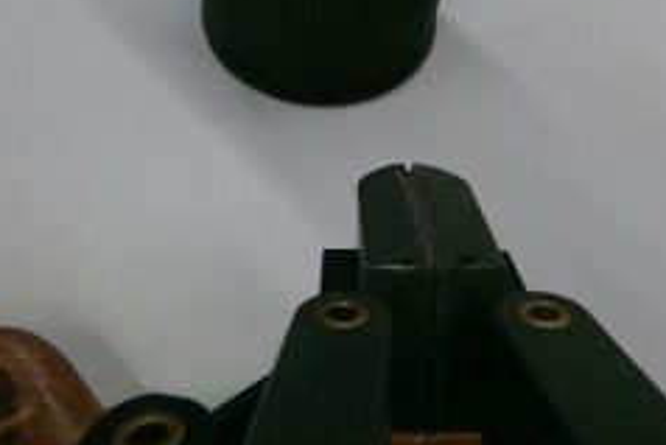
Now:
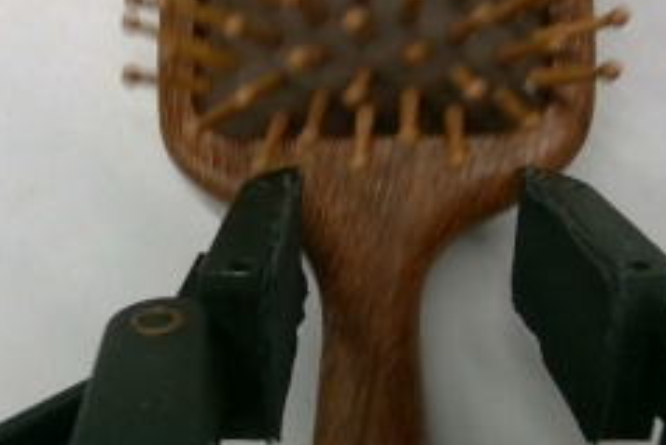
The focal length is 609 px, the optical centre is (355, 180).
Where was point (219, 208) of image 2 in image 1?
out of view
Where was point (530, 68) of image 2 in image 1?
out of view
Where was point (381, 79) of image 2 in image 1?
out of view
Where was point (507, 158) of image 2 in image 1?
out of view
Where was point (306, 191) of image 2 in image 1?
out of view
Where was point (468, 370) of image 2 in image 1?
out of view
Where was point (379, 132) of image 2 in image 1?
out of view
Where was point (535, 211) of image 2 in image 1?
on the gripper
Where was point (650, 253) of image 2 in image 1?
on the gripper
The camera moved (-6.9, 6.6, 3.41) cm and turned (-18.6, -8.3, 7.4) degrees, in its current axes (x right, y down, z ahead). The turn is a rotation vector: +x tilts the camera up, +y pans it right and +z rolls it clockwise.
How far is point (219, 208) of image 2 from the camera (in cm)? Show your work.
In image 1: out of view, so can't triangulate
Estimated depth ≈ 12.7 cm
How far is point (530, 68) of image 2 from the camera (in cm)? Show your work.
In image 1: out of view, so can't triangulate
Estimated depth ≈ 9.5 cm
